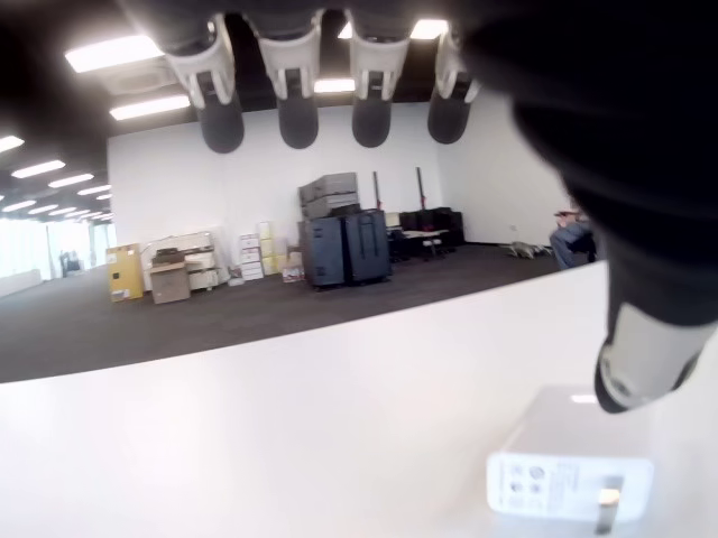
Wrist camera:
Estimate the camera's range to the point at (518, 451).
Estimated at 13.9 cm.
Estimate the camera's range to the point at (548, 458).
Estimated at 13.2 cm.
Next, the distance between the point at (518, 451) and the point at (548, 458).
It comes to 1.1 cm.
